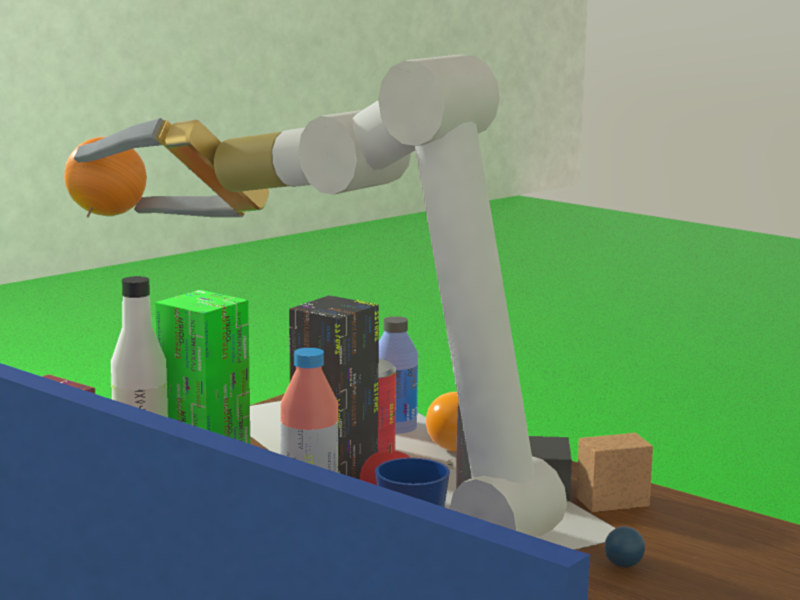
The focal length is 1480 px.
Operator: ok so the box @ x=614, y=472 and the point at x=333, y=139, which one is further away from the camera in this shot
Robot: The box @ x=614, y=472.
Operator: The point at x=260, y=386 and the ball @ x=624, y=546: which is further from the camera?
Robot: The point at x=260, y=386.
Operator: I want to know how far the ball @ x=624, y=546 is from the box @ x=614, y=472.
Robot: 0.5 feet.
